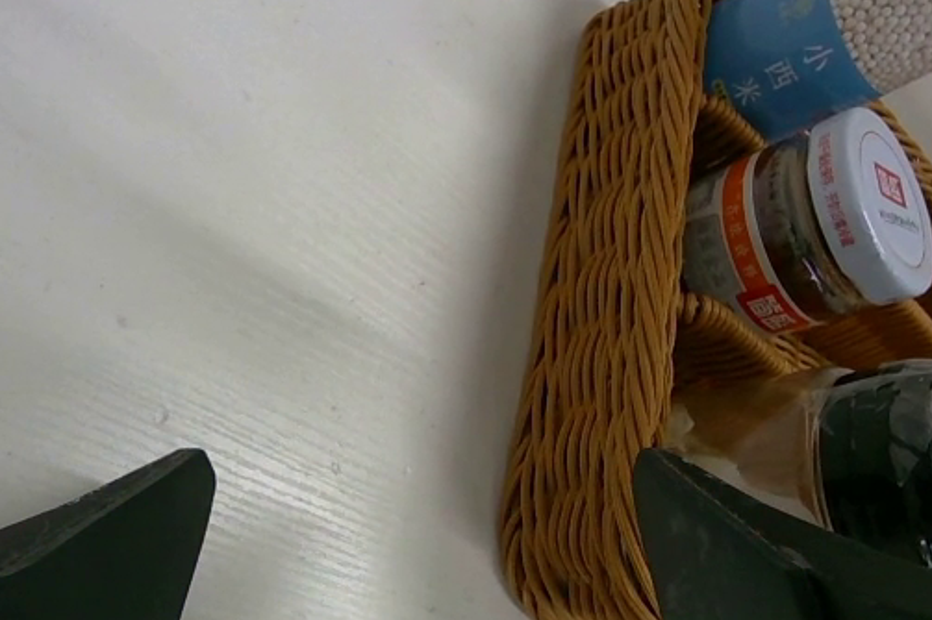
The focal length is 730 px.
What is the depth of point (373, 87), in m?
0.241
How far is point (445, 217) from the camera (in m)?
0.248
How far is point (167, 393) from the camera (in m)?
0.180
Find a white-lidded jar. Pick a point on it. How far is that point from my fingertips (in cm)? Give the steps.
Where the fingertips would meet: pixel (419, 466), depth ≈ 14.9 cm
White-lidded jar: pixel (812, 232), depth ≈ 21.2 cm
Forward = object depth − fingertip depth = 21.2 − 14.9 = 6.3 cm
Right of the fingertips ≈ 11.4 cm
Down from the fingertips ≈ -6.2 cm
Distance = √(forward² + right² + down²) = √(6.3² + 11.4² + (-6.2)²) = 14.4 cm
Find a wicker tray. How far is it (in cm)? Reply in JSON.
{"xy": [623, 337], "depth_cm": 21.0}
